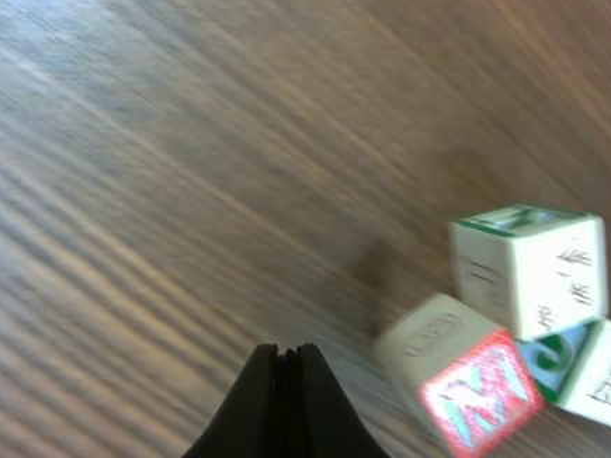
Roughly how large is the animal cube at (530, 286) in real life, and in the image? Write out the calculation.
Physical size: about 4.0 cm
Edge pixels: (526, 206), (534, 338)
Size in pixels = sqrt((534 - 526)^2 + (338 - 206)^2) = 132 px
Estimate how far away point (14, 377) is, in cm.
12.2
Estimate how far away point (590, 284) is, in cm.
12.6
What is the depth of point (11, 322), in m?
0.120
